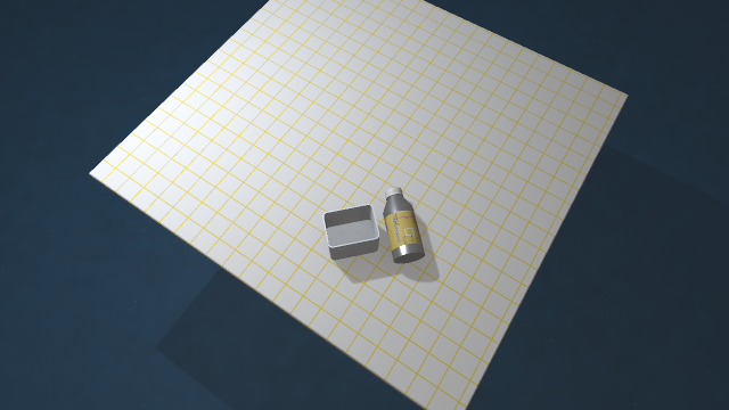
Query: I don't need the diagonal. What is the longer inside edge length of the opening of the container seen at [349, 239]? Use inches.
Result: Roughly 3.1 in.
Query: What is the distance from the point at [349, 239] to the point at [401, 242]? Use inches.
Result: Roughly 3.9 in.
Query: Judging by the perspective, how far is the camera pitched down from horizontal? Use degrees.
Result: Roughly 65°.
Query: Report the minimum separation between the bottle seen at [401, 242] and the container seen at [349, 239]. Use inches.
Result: Roughly 0.7 in.
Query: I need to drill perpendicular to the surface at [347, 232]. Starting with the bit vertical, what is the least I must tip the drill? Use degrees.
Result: Roughly 0°.
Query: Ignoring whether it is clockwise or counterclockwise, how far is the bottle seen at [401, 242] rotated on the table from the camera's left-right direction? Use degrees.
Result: Roughly 79°.
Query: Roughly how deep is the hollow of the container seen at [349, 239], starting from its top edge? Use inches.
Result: Roughly 2.4 in.
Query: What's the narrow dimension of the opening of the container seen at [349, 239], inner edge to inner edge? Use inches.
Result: Roughly 2.3 in.
